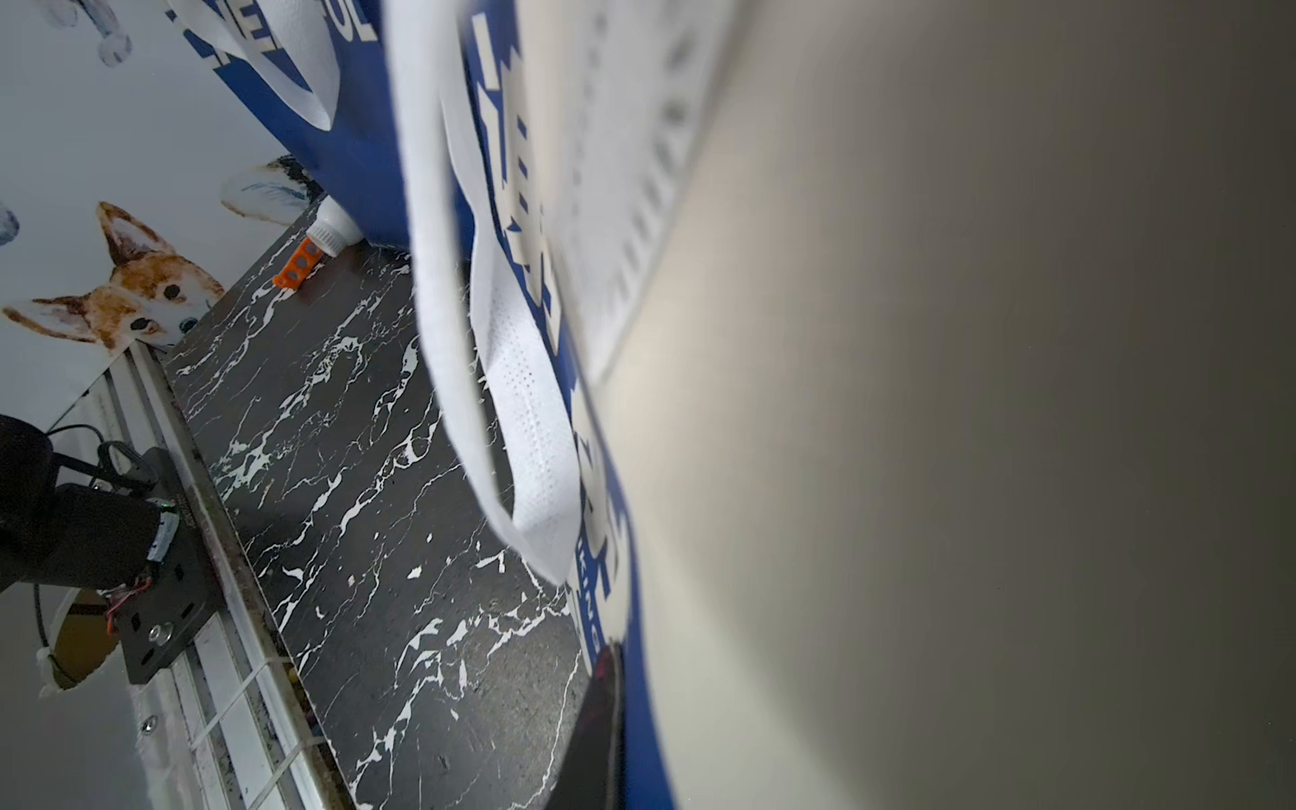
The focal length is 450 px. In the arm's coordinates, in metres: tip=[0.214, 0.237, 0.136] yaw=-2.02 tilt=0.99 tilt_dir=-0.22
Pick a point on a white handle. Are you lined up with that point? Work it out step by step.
White handle: at (312, 102)
Spot straight below the gripper: (724, 671)
Error right in the image ≈ -0.200 m
Error up in the image ≈ 0.282 m
Image right, in the arm's axes = (cos(yaw), sin(yaw)) = (cos(-2.02), sin(-2.02)) = (-0.434, -0.901)
Image up, in the arm's axes = (-sin(yaw), cos(yaw)) = (0.901, -0.434)
Move = error right × image right + error up × image up = -0.200 × (-0.434, -0.901) + 0.282 × (0.901, -0.434) = (0.341, 0.058) m
Goal = tip + move = (0.214, 0.237) + (0.341, 0.058) = (0.555, 0.295) m
Length of the move = √(0.341² + 0.058²) = 0.346 m
Lined up (within 0.02 m)? 0.346 ≥ 0.02, so no
